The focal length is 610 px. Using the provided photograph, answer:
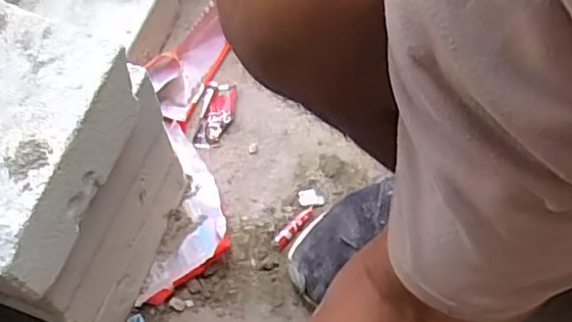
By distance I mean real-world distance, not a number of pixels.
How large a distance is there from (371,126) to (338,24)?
0.07 m

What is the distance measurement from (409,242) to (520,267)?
5.2 cm

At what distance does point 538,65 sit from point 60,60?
0.32 meters

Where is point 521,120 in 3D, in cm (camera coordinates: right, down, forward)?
(7.0, -1.2, 18.7)

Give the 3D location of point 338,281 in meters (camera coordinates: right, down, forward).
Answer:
(0.031, 0.074, 0.372)

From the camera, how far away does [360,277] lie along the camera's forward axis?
0.36 meters

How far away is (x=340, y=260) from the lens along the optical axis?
1.976 feet

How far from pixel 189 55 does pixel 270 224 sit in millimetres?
247

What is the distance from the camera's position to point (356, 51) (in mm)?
267

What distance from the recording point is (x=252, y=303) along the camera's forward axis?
618mm

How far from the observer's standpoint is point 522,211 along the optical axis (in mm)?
228

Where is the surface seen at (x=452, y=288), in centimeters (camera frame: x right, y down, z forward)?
(7.5, 5.9, 28.2)

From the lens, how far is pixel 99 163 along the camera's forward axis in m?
0.41

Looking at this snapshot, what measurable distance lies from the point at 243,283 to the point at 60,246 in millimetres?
264

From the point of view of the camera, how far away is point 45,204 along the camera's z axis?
0.36 meters

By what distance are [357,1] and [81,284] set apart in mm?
356

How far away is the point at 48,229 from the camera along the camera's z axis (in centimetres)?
37.1

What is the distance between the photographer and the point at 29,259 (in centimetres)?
35.5
